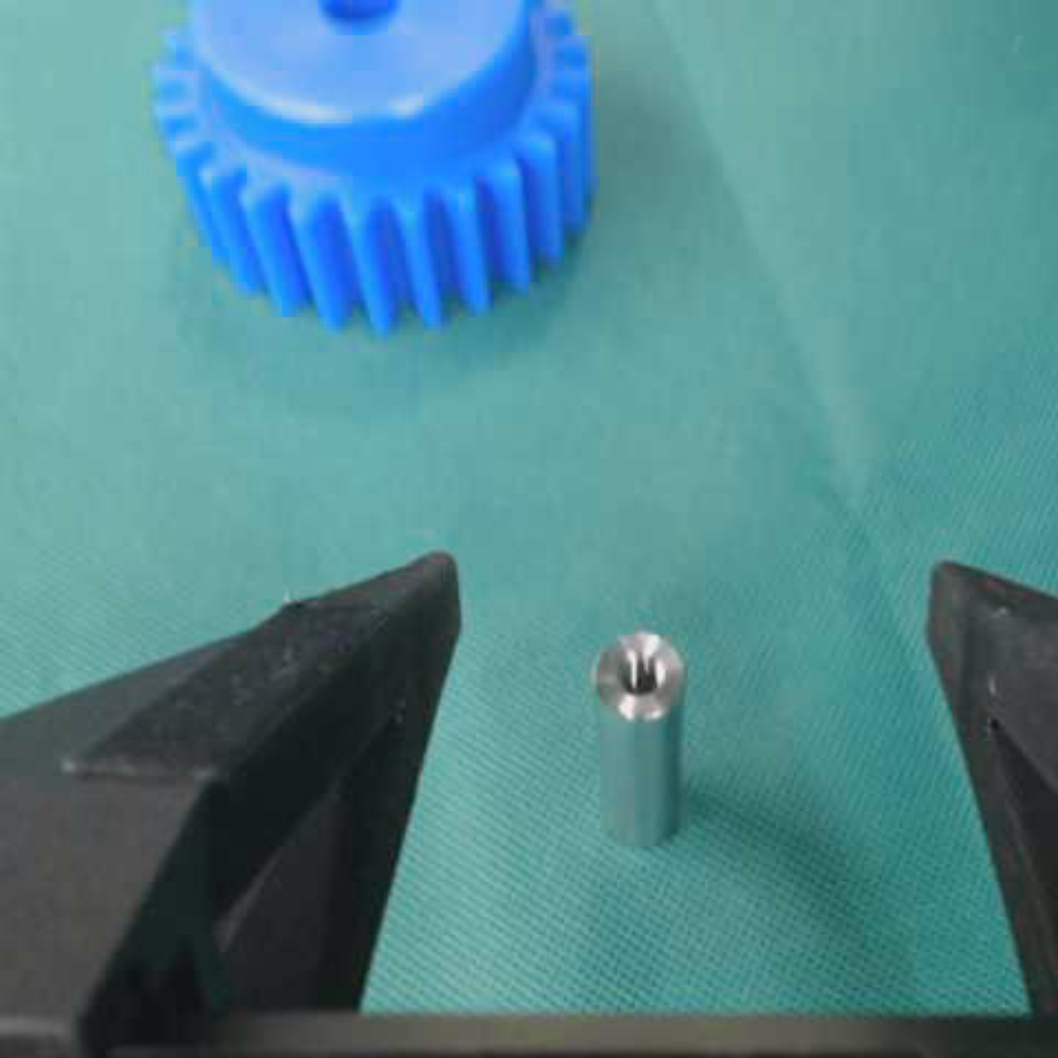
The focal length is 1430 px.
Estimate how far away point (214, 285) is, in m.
0.273
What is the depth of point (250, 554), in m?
0.242
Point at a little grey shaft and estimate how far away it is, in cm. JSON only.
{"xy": [640, 677], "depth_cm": 18.5}
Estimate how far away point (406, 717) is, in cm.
13.6
